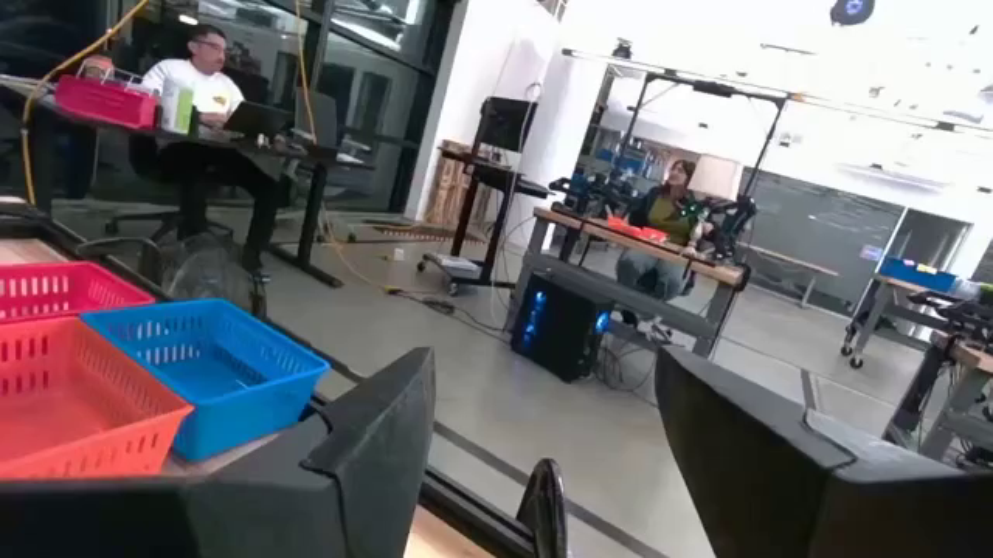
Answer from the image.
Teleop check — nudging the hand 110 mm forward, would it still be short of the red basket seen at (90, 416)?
yes
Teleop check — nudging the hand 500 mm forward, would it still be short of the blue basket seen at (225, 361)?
no
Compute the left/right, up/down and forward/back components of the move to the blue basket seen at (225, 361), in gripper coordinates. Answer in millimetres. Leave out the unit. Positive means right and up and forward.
(-269, -178, 309)
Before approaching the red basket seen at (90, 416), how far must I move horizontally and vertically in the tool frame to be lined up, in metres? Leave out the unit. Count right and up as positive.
(-0.302, -0.157)
